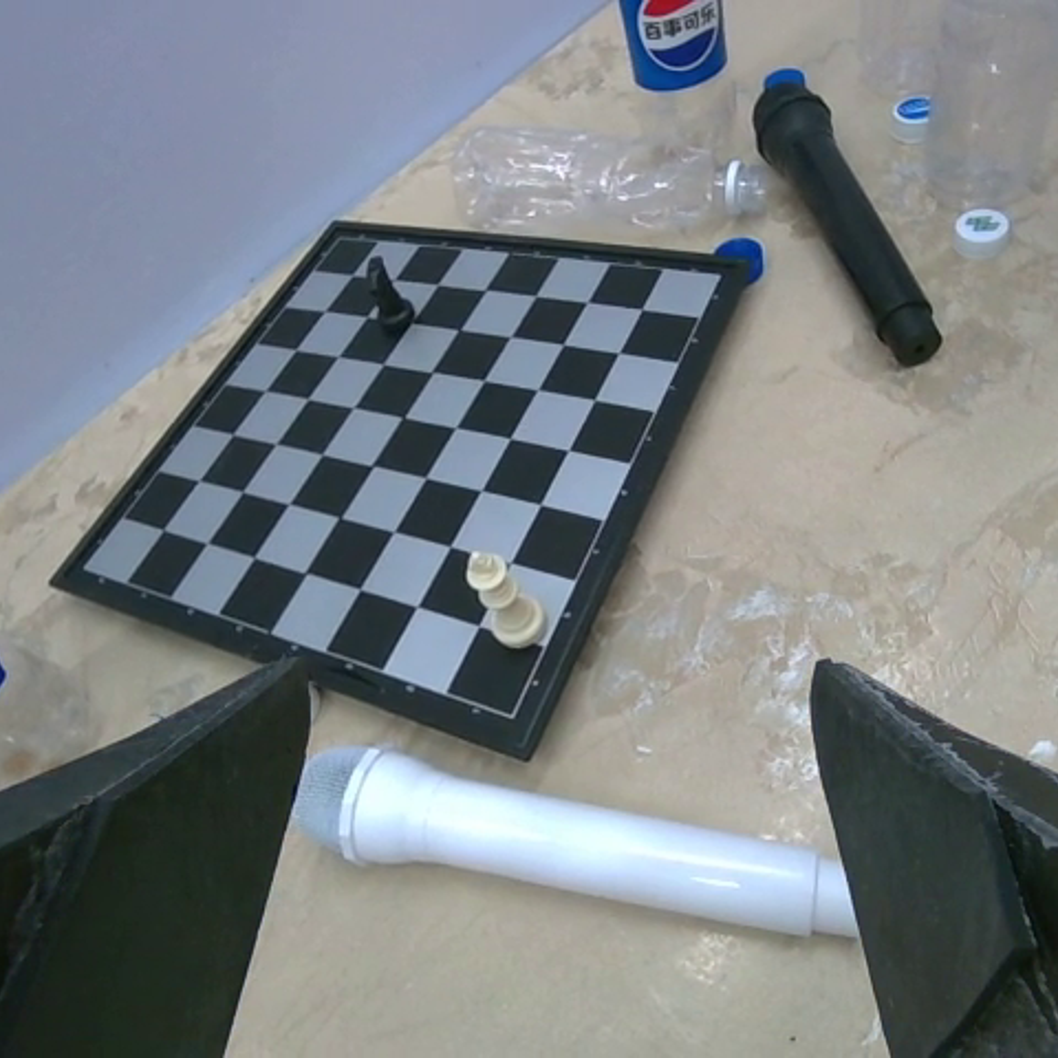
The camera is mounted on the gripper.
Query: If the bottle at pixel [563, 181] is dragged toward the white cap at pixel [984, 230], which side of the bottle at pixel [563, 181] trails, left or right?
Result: left
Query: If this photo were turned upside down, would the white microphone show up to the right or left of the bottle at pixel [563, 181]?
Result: right
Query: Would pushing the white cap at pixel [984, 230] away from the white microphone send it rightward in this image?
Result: yes
